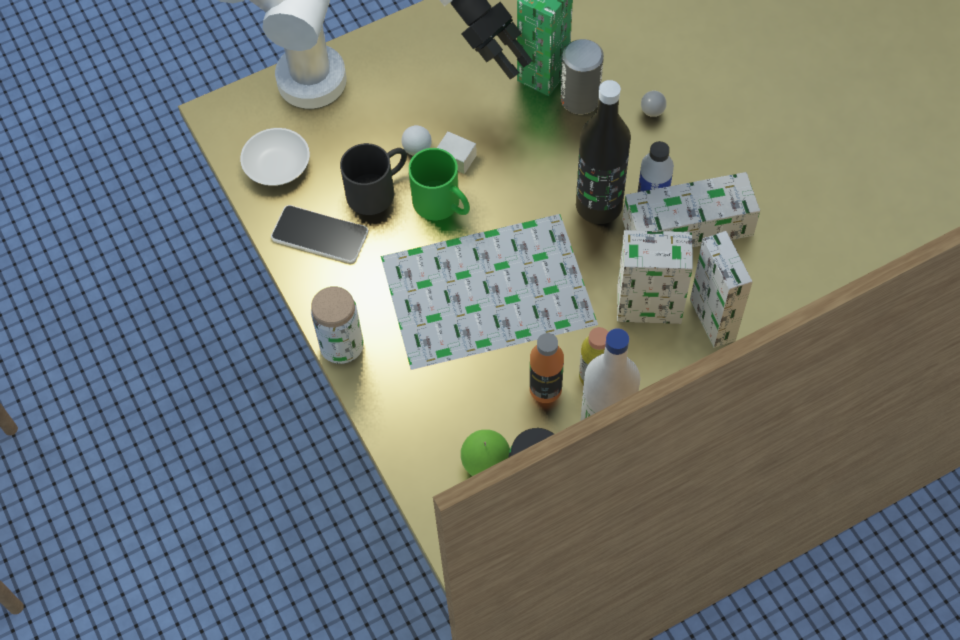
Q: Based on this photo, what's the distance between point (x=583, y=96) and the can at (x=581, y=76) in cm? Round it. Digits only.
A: 5
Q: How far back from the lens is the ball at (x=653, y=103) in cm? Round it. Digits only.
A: 238
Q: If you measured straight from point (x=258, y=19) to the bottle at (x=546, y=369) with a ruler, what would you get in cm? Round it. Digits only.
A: 171
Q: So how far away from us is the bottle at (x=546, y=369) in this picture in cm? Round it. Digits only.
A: 207
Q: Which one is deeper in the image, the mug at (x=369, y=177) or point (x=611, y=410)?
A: mug at (x=369, y=177)
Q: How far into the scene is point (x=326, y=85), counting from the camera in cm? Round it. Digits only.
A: 242
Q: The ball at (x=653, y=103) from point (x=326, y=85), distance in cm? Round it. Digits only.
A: 54
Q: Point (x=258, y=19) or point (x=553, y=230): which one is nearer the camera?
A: point (x=553, y=230)
